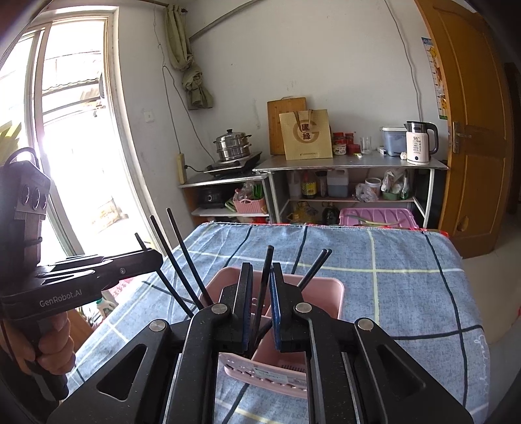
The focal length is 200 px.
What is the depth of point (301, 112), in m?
1.086
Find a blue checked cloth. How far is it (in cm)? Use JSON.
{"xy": [391, 277], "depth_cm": 31.4}
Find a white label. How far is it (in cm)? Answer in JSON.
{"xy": [275, 377], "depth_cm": 16.2}
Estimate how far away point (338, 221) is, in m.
1.451
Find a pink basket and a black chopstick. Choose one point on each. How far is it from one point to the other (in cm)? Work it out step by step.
Pink basket: pixel (245, 206), depth ~ 133.7 cm
Black chopstick: pixel (198, 279), depth ~ 20.0 cm
Gap in the image plane ~ 14.7 cm
Depth gap = 133.7 - 20.0 = 113.7 cm
Distance = sqrt(gap in the image plane**2 + depth gap**2) = sqrt(14.7**2 + 113.7**2) = 114.6 cm
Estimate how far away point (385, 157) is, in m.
1.036
